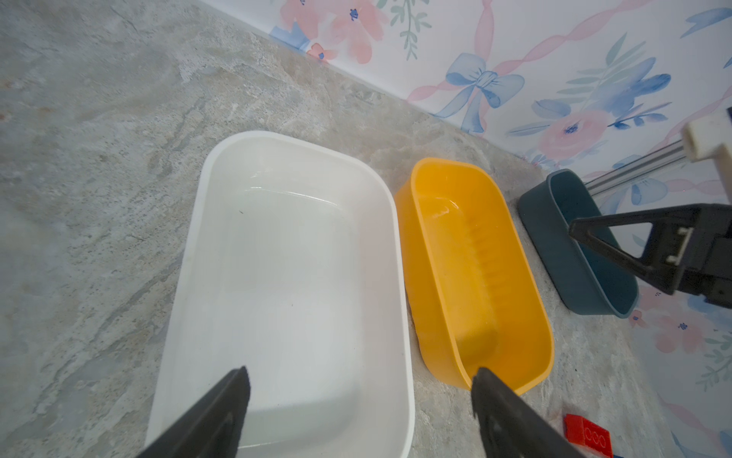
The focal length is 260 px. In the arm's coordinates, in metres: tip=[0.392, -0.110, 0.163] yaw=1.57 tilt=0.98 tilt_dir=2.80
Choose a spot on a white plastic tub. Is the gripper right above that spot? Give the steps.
White plastic tub: at (291, 304)
Where the gripper would land: (279, 372)
Offset right in the picture ≈ 0.004 m
Offset up in the picture ≈ 0.052 m
Picture right, in the arm's axes = (cos(yaw), sin(yaw)) = (cos(1.57), sin(1.57)) = (0.001, 1.000)
Picture up, in the arm's axes = (-sin(yaw), cos(yaw)) = (-1.000, 0.001)
Move = offset right × picture right + offset up × picture up = 0.004 × (0.001, 1.000) + 0.052 × (-1.000, 0.001) = (-0.052, 0.004) m
Goal = tip + move = (0.392, -0.110) + (-0.052, 0.004) = (0.340, -0.106) m
Length of the move = √((-0.052)² + 0.004²) = 0.052 m
Lined up (within 0.02 m)? 0.052 ≥ 0.02, so no
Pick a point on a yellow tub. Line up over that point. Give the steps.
Yellow tub: at (479, 313)
Where the gripper would land: (279, 372)
Offset right in the picture ≈ 0.251 m
Offset up in the picture ≈ 0.059 m
Picture right, in the arm's axes = (cos(yaw), sin(yaw)) = (cos(1.57), sin(1.57)) = (0.001, 1.000)
Picture up, in the arm's axes = (-sin(yaw), cos(yaw)) = (-1.000, 0.001)
Move = offset right × picture right + offset up × picture up = 0.251 × (0.001, 1.000) + 0.059 × (-1.000, 0.001) = (-0.059, 0.251) m
Goal = tip + move = (0.392, -0.110) + (-0.059, 0.251) = (0.333, 0.141) m
Length of the move = √((-0.059)² + 0.251²) = 0.258 m
Already lined up (within 0.02 m)? 0.258 ≥ 0.02, so no
